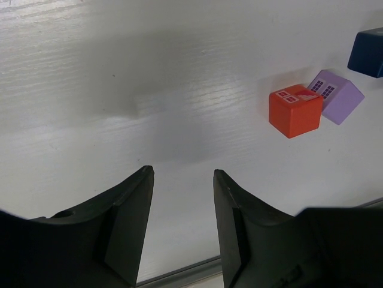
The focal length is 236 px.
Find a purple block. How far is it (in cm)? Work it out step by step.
Position in the image: (336, 96)
Edge pixels: (315, 78), (351, 111)
Span in the image = √((351 − 315)² + (111 − 78)²) = 49 px
Physical span ≈ 4.0 cm
Depth = focal length × physical span / span in the image = 236 × 4.0 / 49 = 19.3 cm
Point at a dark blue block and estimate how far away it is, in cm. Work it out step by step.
Position in the image: (368, 53)
Edge pixels: (364, 30), (364, 73)
Span in the image = 73 − 30 = 43 px
Physical span ≈ 3.3 cm
Depth = focal length × physical span / span in the image = 236 × 3.3 / 43 = 18.1 cm
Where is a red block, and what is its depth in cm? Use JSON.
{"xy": [294, 109], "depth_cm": 17.6}
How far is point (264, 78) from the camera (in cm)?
18.8
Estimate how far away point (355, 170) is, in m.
0.30
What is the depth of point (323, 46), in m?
0.19
